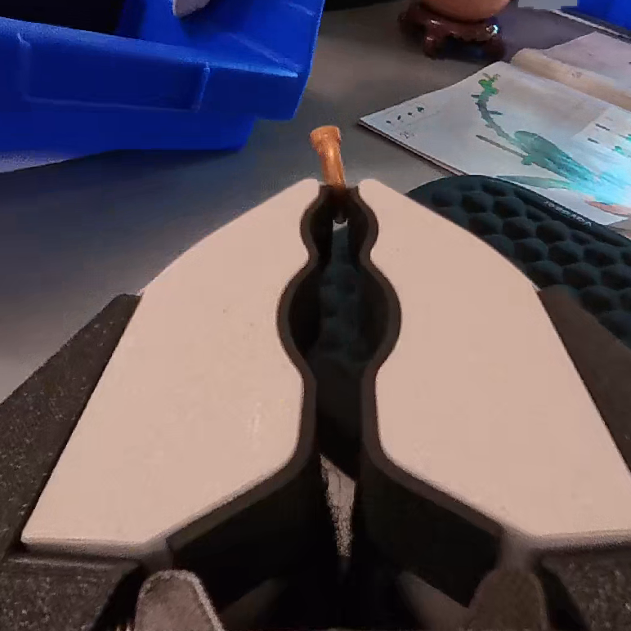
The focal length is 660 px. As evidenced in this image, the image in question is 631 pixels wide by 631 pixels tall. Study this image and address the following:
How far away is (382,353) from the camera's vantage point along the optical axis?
89 mm

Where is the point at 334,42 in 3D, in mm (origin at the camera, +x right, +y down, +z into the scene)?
(15, -211, 479)

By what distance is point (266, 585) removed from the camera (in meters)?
0.172

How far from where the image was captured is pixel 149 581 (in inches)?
2.62

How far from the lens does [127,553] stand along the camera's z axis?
0.068 m

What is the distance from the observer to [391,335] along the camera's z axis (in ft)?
0.299

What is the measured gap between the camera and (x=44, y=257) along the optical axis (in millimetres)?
252

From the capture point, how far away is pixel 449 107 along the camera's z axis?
0.414 metres

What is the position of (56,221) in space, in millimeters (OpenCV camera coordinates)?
(-104, -40, 267)

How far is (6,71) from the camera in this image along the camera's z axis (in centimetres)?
20.8

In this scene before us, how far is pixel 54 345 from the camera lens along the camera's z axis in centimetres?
22.0
